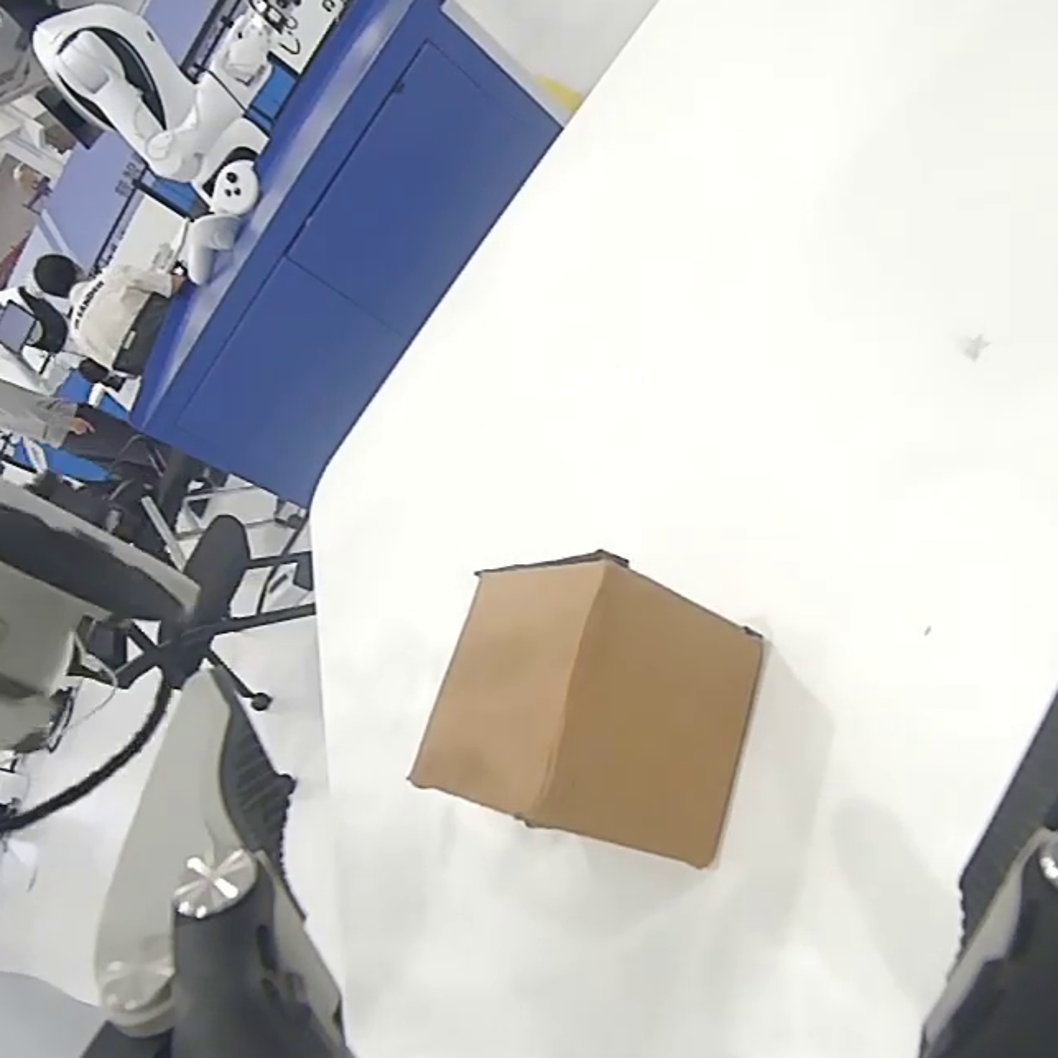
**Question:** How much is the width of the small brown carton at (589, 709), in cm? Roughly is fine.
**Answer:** 11

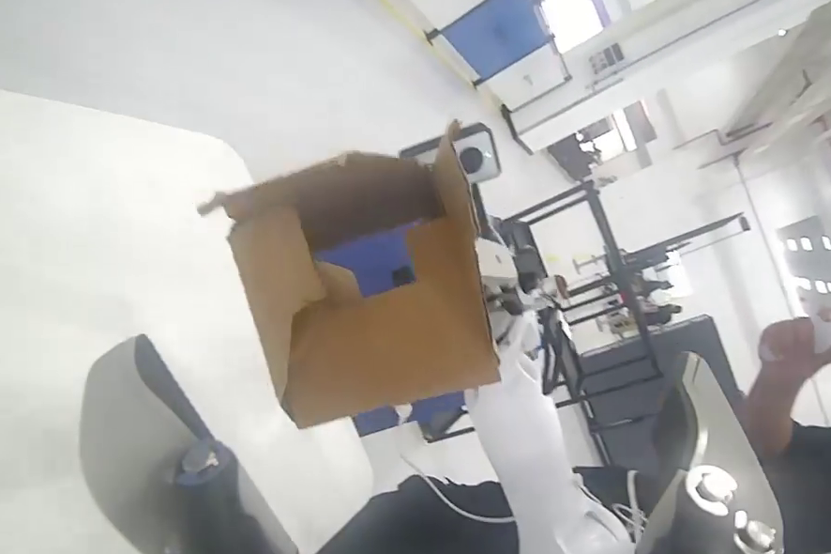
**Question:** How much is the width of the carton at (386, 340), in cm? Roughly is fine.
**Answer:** 9

